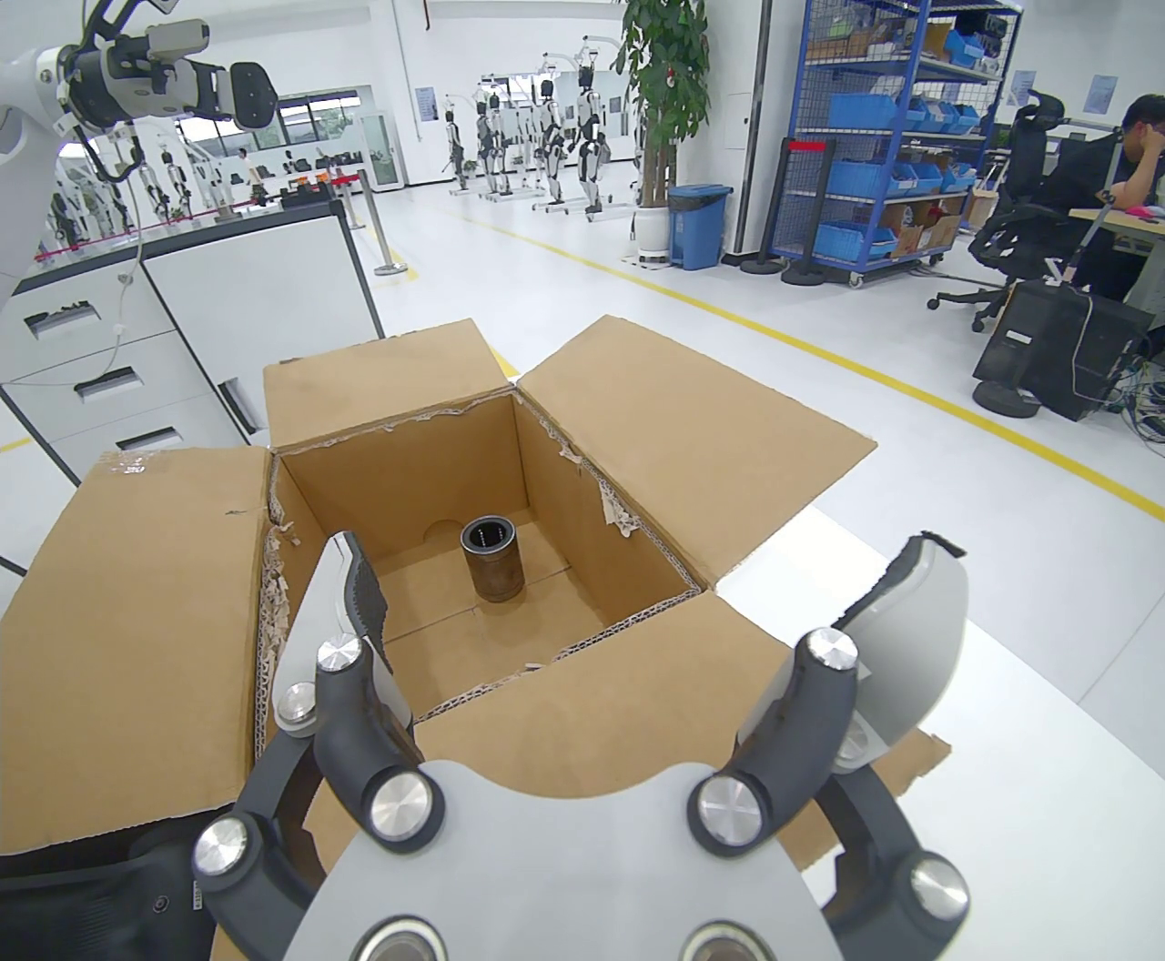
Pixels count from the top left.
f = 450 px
Q: Hey, how wide's the single dark cylinder (meters)? Round it.
A: Roughly 0.05 m
Q: What's the range from the camera to the single dark cylinder (meters)? Round it.
A: Roughly 0.40 m
Q: Can you estimate how long the single dark cylinder is (meters)? Round it.
A: Roughly 0.09 m
